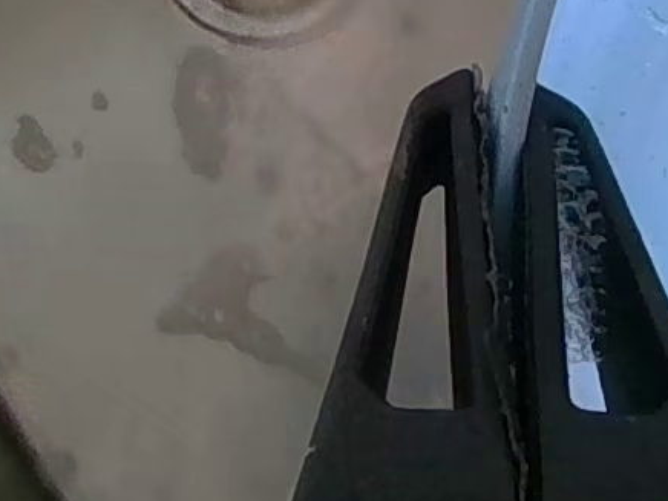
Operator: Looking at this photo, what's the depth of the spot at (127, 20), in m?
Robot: The camera is separated from the spot at (127, 20) by 0.528 m.
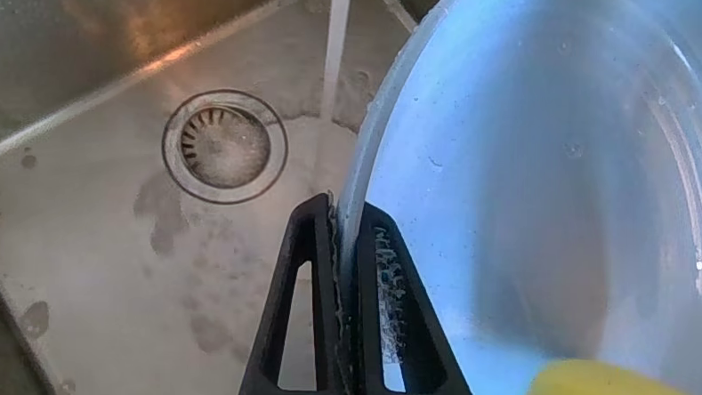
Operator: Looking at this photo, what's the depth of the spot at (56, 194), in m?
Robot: The camera is separated from the spot at (56, 194) by 0.489 m.
